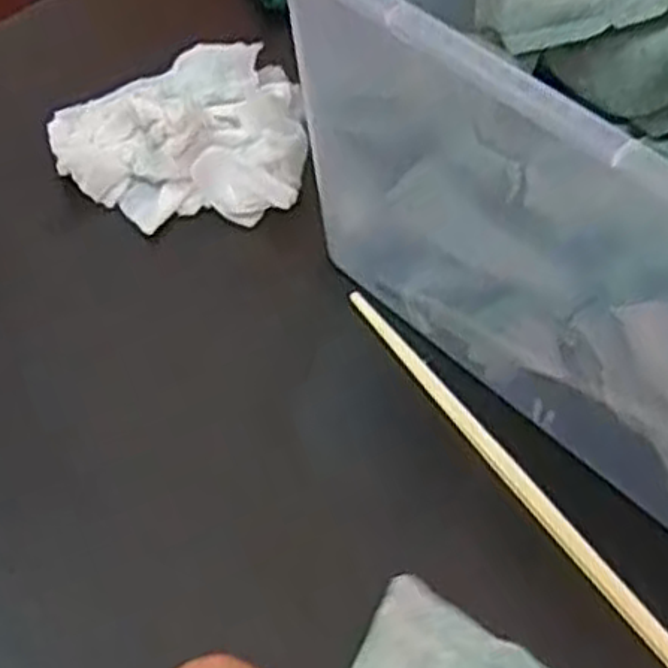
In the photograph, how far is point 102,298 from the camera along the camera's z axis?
0.45 metres

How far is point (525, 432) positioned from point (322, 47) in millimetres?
154

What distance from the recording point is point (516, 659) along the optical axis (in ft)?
0.72

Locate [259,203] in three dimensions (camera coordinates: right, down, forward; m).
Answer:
(-0.034, -0.055, 0.419)

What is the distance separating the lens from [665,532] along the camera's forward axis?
1.076 feet

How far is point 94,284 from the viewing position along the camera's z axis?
446 millimetres

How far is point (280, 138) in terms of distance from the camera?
16.50 inches

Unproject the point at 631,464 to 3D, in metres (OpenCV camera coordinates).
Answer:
(0.105, 0.047, 0.338)

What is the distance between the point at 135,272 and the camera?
17.44 inches

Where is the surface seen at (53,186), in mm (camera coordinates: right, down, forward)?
(-128, -66, 429)

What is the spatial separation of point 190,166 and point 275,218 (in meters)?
0.04

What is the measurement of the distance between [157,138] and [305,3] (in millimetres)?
132

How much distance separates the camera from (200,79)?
17.62 inches

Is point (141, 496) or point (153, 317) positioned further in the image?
point (141, 496)

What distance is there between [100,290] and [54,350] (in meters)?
0.05

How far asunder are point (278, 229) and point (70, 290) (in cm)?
10.6

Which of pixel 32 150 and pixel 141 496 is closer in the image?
pixel 32 150

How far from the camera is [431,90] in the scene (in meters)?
0.29

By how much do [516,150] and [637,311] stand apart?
0.06 metres

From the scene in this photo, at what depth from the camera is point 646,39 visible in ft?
1.20
